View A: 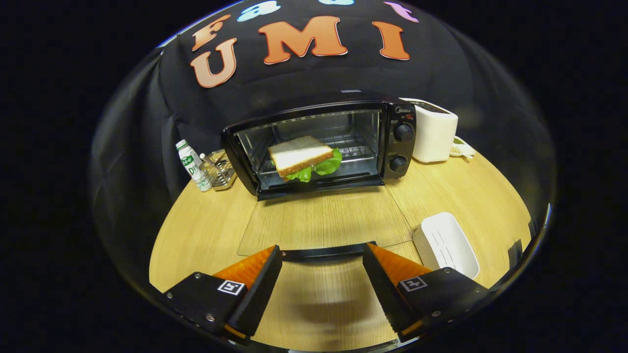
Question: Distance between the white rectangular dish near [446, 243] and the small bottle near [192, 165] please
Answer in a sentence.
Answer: The vector from the white rectangular dish near [446, 243] to the small bottle near [192, 165] has a length of 55.8 cm.

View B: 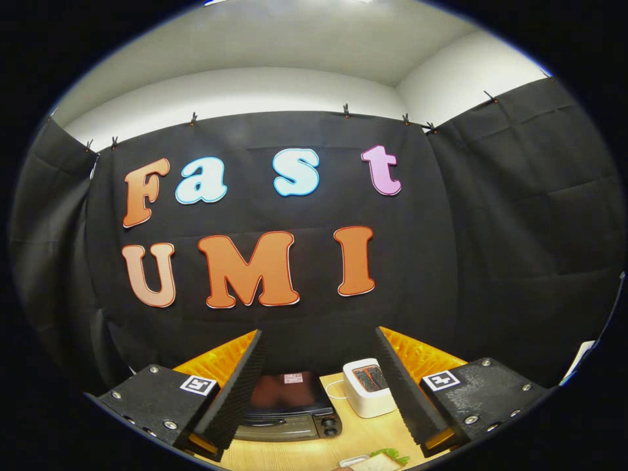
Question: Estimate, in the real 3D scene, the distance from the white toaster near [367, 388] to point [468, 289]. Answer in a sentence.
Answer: The Euclidean distance from the white toaster near [367, 388] to point [468, 289] measures 74.4 cm.

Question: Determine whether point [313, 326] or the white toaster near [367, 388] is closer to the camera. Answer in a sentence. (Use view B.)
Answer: Of point [313, 326] and the white toaster near [367, 388], nearest the camera position is the white toaster near [367, 388].

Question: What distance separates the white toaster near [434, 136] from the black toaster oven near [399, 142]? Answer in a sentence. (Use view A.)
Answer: Measured in 3D, the distance from the white toaster near [434, 136] to the black toaster oven near [399, 142] is 14.7 cm.

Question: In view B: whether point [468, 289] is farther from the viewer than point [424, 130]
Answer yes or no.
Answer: no

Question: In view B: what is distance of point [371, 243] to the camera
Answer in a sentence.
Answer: The distance between the lens and point [371, 243] is 80.9 cm.

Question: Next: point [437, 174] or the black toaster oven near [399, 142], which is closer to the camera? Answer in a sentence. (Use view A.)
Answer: Measured from the camera, the closer of point [437, 174] and the black toaster oven near [399, 142] is the black toaster oven near [399, 142].

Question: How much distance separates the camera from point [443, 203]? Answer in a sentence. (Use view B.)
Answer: Looking through the camera, point [443, 203] is about 91.9 cm away.

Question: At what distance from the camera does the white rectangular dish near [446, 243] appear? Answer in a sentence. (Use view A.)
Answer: Along the camera's viewing axis, the white rectangular dish near [446, 243] is 15.2 cm out.

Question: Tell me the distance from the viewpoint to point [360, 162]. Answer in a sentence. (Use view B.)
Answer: Point [360, 162] appears at a camera distance of 87.8 cm.

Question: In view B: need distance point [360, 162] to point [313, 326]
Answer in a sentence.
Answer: The real-world distance between point [360, 162] and point [313, 326] is approximately 78.9 cm.

